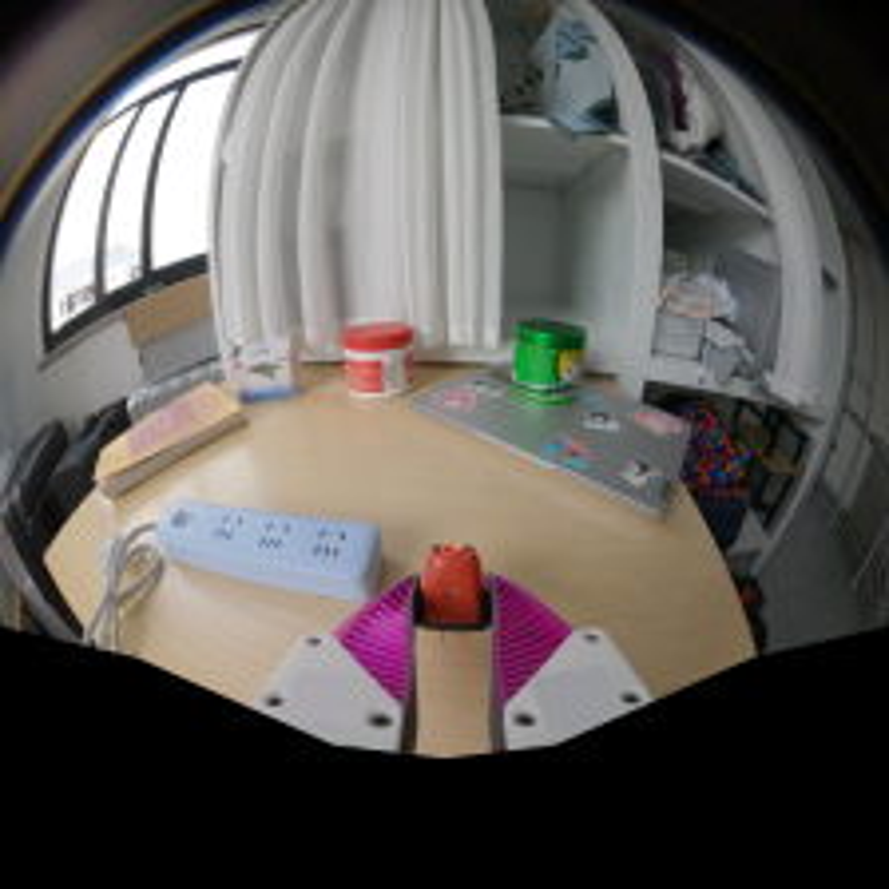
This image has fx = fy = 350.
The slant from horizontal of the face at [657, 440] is 1°.
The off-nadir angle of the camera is 58°.
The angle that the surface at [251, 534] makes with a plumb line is 88°.
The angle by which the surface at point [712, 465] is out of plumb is 60°.
